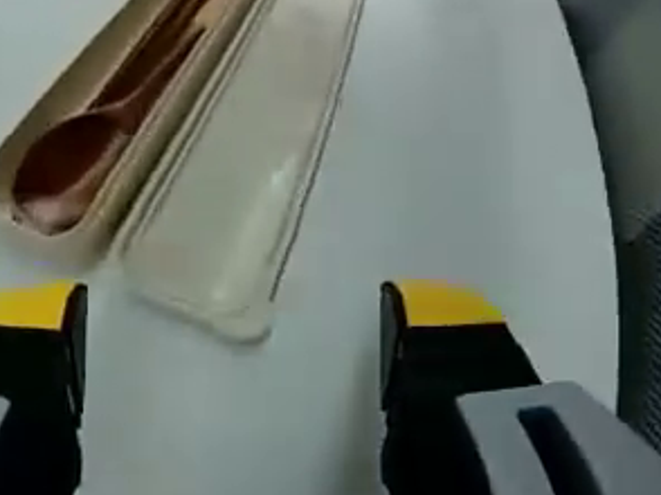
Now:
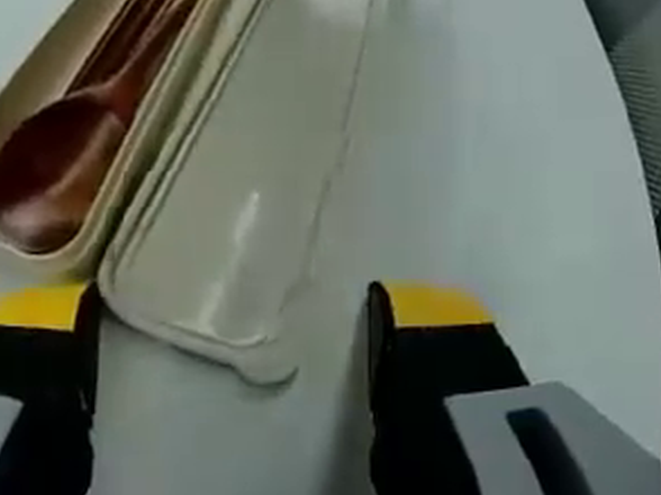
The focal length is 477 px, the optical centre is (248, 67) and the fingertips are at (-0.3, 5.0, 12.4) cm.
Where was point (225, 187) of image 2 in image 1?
[217, 186]
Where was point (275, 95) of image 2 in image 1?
[263, 110]
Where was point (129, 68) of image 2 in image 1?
[141, 91]
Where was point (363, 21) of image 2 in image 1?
[341, 43]
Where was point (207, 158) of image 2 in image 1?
[203, 162]
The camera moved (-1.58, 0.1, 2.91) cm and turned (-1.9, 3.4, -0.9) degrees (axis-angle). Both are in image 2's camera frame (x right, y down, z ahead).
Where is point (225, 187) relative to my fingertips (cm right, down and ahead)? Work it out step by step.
In image 1: (217, 186)
Lens distortion: small
Corrected for the turn = (217, 186) rotated by (1.9, -3.4, 0.9) degrees = (187, 169)
Disparity in x = 187 - 225 = -38 px
Pixels from centre = 187 - 248 = -61 px
Depth = (focal length · move right - pixels from centre · move ahead) / disparity = (477 · (-1.58) - (-61) · 2.91) / (-38) = (-753.66 - (-177.51)) / (-38) = -576.15 / (-38) = 15.2 cm
Right of the camera = (x - centre x) · depth / focal length = (225 - 248) · 15.2 / 477 = -0.7 cm
Down from the camera = (y - centre y) · depth / focal length = (187 - 67) · 15.2 / 477 = 3.8 cm
From the fingertips = (right, down, depth) - fingertips = (-0.7, 3.8, 15.2) - (-0.3, 5.0, 12.4) = (-0.4, -1.2, 2.8) cm
Would closing now pinch that exact spot? no
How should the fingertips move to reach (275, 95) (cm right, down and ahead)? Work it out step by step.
In image 1: (263, 110)
Lens distortion: small
Corrected for the turn = (263, 110) rotated by (1.9, -3.4, 0.9) degrees = (234, 94)
Disparity in x = 234 - 275 = -41 px
Pixels from centre = 234 - 248 = -14 px
Depth = (focal length · move right - pixels from centre · move ahead) / disparity = (477 · (-1.58) - (-14) · 2.91) / (-41) = (-753.66 - (-40.74)) / (-41) = -712.92 / (-41) = 17.4 cm
Right of the camera = (x - centre x) · depth / focal length = (275 - 248) · 17.4 / 477 = 1.0 cm
Down from the camera = (y - centre y) · depth / focal length = (95 - 67) · 17.4 / 477 = 1.0 cm
From the fingertips = (right, down, depth) - fingertips = (1.0, 1.0, 17.4) - (-0.3, 5.0, 12.4) = (1.3, -4.0, 5.0) cm
Would closing now pinch that exact spot? no
